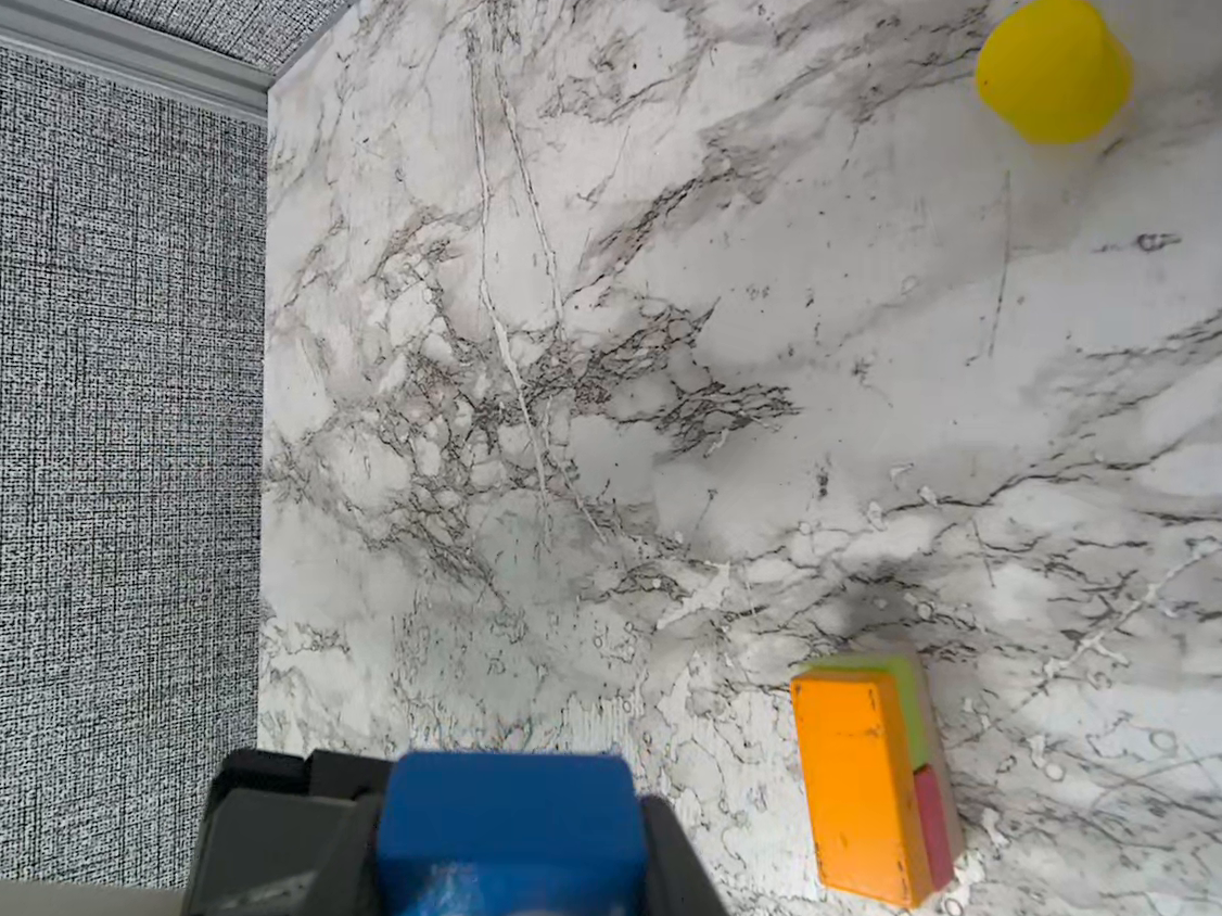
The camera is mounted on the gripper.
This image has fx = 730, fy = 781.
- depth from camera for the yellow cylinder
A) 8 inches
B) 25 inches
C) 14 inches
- A)
